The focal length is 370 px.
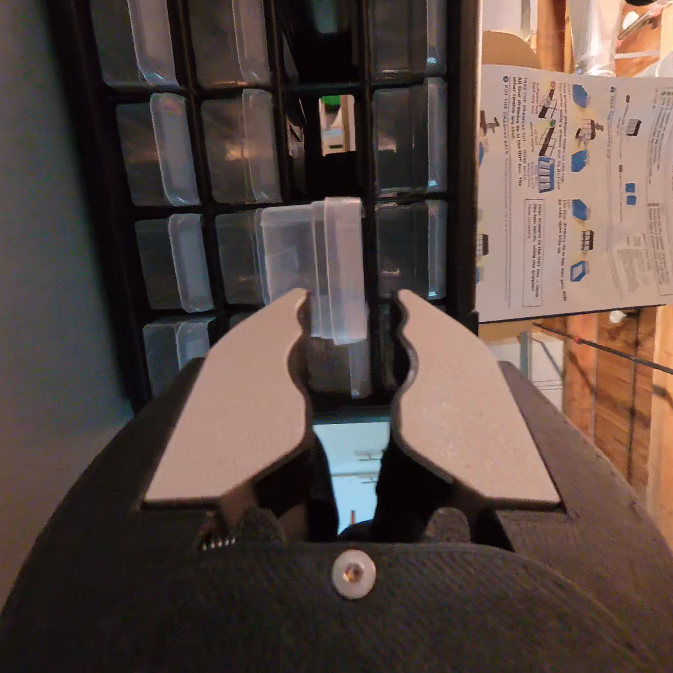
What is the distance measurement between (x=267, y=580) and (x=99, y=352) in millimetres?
209

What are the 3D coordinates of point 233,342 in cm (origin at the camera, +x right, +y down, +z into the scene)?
(-2.7, 0.1, 10.1)

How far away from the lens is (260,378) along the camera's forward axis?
89mm

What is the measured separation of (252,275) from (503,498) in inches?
7.38

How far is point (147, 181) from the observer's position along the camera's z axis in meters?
0.209

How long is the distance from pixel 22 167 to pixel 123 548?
189 millimetres

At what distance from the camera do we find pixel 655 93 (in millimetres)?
421

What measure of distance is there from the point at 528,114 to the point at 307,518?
47.1cm

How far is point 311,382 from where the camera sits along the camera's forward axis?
0.781 ft

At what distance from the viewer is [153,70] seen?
181 millimetres

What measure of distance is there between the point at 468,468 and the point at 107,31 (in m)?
0.254

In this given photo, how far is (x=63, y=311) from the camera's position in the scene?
19.2 centimetres

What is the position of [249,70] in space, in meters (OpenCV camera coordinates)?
(-0.044, -0.135, 0.184)

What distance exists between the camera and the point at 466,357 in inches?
3.70

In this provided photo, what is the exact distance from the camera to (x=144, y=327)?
0.221 m

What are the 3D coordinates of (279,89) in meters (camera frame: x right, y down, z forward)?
(-0.030, -0.131, 0.191)

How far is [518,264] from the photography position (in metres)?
0.426

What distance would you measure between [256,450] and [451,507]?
0.123 feet
